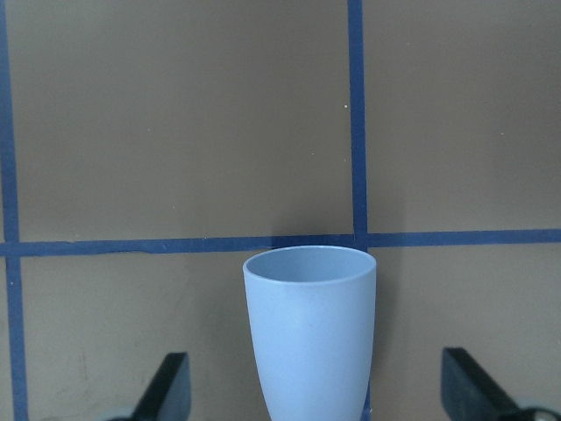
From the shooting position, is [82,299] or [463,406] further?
[82,299]

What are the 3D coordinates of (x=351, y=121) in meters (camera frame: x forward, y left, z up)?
(0.278, -0.048, 0.062)

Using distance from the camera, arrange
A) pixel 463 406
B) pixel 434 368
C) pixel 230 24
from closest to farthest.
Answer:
pixel 463 406, pixel 230 24, pixel 434 368

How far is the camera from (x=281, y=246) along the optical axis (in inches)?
11.06

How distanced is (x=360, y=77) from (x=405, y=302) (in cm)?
15.9

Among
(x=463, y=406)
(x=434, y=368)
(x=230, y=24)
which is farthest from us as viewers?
(x=434, y=368)

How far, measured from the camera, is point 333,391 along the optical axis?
22.5 cm

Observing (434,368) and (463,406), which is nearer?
(463,406)

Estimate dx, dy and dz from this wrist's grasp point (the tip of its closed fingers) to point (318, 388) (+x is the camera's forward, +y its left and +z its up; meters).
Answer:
(0.062, -0.008, -0.039)

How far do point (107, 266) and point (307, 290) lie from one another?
5.75 inches

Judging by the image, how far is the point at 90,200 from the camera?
0.273m

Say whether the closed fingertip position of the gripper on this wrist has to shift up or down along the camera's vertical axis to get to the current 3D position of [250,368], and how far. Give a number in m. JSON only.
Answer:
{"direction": "down", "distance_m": 0.052}

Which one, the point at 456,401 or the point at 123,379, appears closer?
the point at 456,401

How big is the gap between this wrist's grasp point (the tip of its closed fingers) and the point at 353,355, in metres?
0.076

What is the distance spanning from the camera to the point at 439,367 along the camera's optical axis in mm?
291

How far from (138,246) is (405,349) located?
0.200 metres

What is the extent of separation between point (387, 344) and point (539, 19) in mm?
250

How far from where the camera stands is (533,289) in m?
0.291

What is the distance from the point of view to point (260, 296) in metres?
0.226

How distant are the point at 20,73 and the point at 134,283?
158 millimetres

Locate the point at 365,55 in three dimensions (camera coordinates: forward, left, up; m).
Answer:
(0.276, -0.057, 0.106)

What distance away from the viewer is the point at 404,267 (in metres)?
0.286

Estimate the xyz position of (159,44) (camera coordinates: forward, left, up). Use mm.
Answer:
(270, 81, 111)

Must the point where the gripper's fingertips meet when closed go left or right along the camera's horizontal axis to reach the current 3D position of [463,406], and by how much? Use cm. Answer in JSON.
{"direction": "right", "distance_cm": 4.5}

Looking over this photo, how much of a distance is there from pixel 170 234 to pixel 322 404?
144 millimetres

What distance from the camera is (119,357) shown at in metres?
0.280

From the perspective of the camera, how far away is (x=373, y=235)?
28.4 cm
